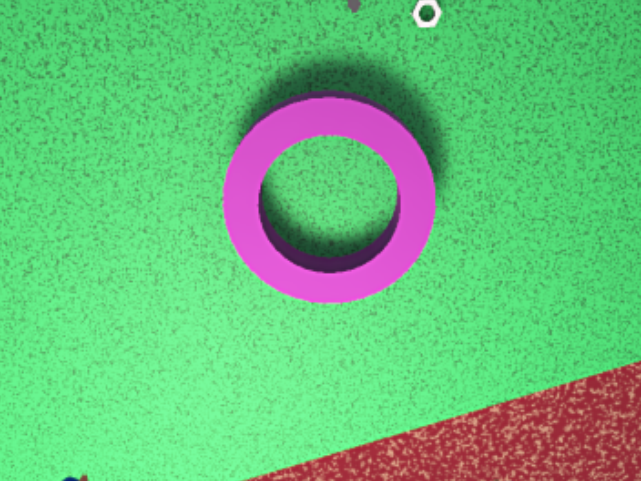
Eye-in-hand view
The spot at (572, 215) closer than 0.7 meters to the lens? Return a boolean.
true
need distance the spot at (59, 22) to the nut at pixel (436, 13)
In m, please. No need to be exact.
approximately 0.19 meters
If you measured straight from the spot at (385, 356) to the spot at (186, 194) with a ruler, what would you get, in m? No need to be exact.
approximately 0.15 meters
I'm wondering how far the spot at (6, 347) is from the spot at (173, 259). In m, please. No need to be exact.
approximately 0.12 meters
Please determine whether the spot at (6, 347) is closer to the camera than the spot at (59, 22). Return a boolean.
false
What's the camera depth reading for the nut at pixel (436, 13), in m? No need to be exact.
approximately 0.37 meters
